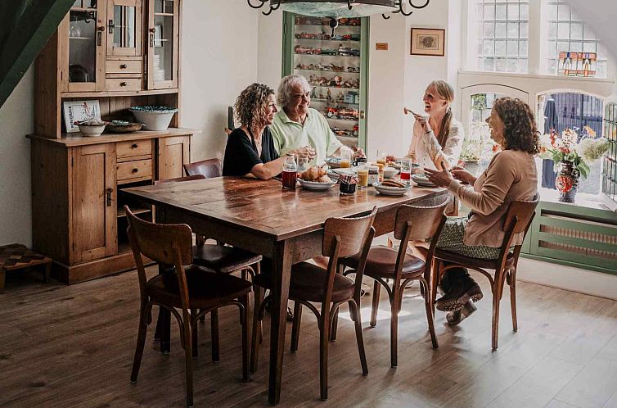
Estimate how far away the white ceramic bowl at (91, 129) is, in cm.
495.7
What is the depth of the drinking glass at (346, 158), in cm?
456.6
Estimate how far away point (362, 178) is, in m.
4.18
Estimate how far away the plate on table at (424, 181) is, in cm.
434.0
